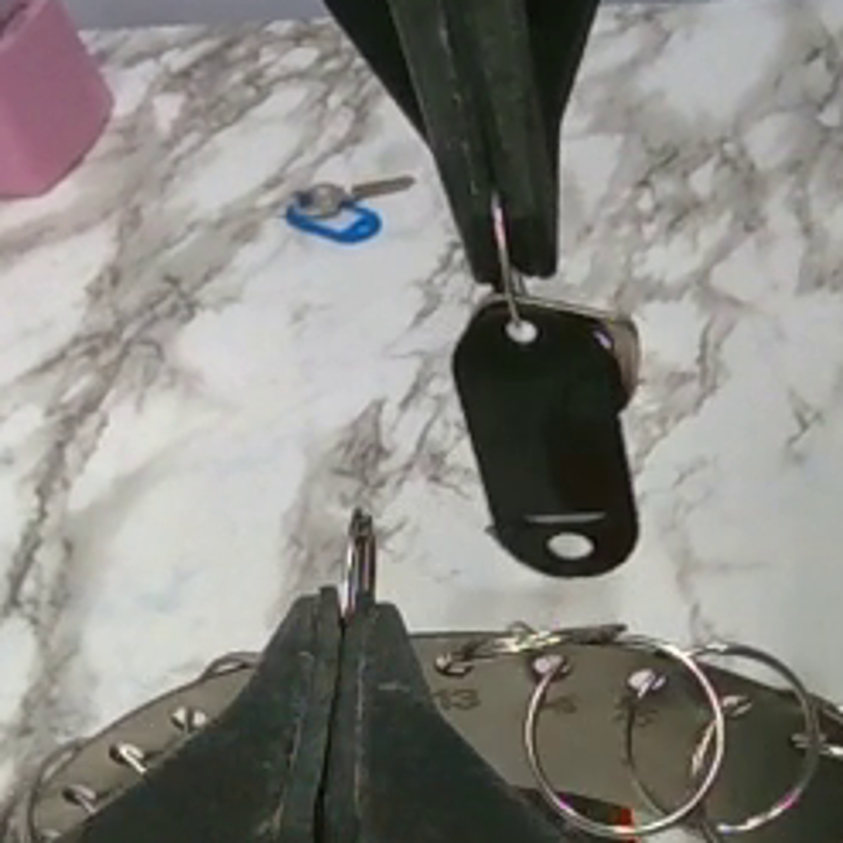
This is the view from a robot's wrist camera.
Could you tell me whether the key at <544, 394> would fit into a gap 8 mm wide?
Answer: no
What depth does the camera see the key at <544, 394> at, in millimetres?
Answer: about 182 mm
